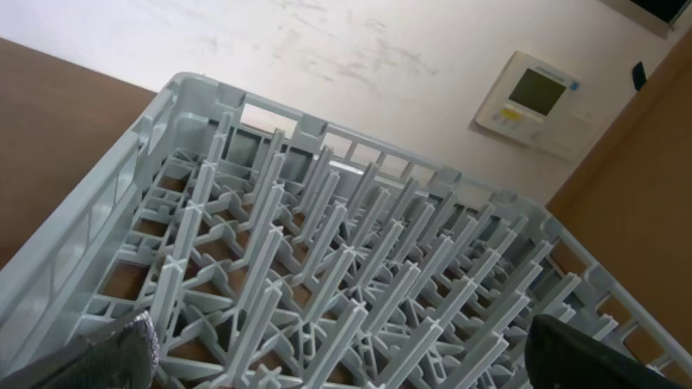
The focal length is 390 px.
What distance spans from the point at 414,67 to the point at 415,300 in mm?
358

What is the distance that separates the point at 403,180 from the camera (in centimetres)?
48.0

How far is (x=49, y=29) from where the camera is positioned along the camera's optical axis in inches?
19.98

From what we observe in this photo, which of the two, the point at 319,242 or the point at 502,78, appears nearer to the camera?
the point at 319,242

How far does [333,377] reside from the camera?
0.281m

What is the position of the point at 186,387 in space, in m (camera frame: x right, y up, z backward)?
(-0.096, -0.116, -0.231)

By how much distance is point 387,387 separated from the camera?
277 mm

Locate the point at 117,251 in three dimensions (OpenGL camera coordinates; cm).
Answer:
(-16.9, -4.2, -28.2)

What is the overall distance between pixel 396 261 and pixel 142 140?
27.9 centimetres

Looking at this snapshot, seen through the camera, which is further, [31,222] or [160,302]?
[31,222]

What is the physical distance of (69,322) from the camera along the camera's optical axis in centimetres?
20.7

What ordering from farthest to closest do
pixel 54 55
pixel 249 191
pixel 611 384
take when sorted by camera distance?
pixel 54 55, pixel 249 191, pixel 611 384

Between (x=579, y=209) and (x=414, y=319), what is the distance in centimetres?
49.6

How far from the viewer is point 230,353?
24.1 cm

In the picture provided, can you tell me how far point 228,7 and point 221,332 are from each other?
1.435 feet

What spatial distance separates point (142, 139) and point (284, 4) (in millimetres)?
356

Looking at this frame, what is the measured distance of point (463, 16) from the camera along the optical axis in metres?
0.559

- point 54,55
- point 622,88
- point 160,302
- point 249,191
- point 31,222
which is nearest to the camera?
point 160,302

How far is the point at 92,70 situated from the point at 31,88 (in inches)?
4.53

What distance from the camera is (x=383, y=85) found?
0.598 metres

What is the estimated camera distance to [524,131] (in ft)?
2.194

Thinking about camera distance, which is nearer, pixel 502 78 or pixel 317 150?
pixel 317 150

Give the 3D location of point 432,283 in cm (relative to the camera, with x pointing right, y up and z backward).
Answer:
(9.3, -9.5, -41.7)
